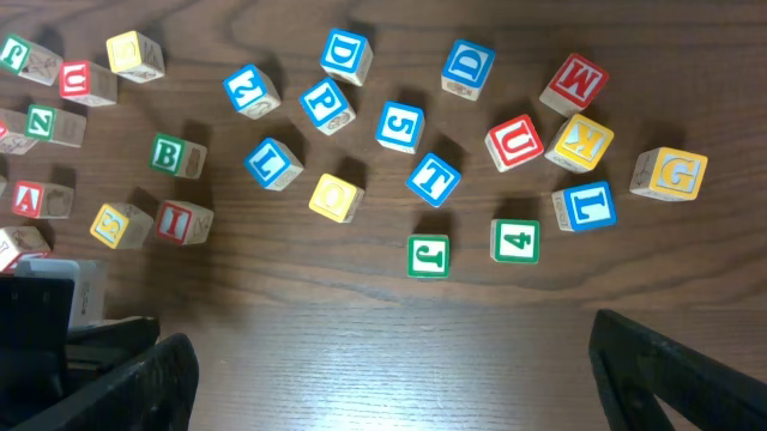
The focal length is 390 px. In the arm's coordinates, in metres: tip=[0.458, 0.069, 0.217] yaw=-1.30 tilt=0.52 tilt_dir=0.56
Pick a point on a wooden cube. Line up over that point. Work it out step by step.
Wooden cube: pixel (121, 228)
Where the gripper would land: (423, 278)
Error right in the image ≈ -0.255 m
Error up in the image ≈ 0.036 m
Image right, in the arm's axes = (cos(yaw), sin(yaw)) = (cos(-1.30), sin(-1.30)) = (0.267, -0.964)
Image up, in the arm's axes = (-sin(yaw), cos(yaw)) = (0.964, 0.267)
Move = error right · image right + error up · image up = -0.255 · (0.267, -0.964) + 0.036 · (0.964, 0.267) = (-0.033, 0.255) m
Goal = tip + move = (0.458, 0.069) + (-0.033, 0.255) = (0.425, 0.324) m
Distance to move = √((-0.033)² + 0.255²) = 0.257 m
Lined up to begin with (within 0.02 m)? 0.257 ≥ 0.02, so no
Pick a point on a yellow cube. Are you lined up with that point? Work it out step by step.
Yellow cube: pixel (584, 137)
Where the gripper would land: (423, 278)
Error right in the image ≈ 0.112 m
Error up in the image ≈ 0.101 m
Image right, in the arm's axes = (cos(yaw), sin(yaw)) = (cos(-1.30), sin(-1.30)) = (0.267, -0.964)
Image up, in the arm's axes = (-sin(yaw), cos(yaw)) = (0.964, 0.267)
Move = error right · image right + error up · image up = 0.112 · (0.267, -0.964) + 0.101 · (0.964, 0.267) = (0.127, -0.081) m
Goal = tip + move = (0.458, 0.069) + (0.127, -0.081) = (0.585, -0.012) m
Distance to move = √(0.127² + (-0.081)²) = 0.151 m
Lined up (within 0.02 m)? 0.151 ≥ 0.02, so no
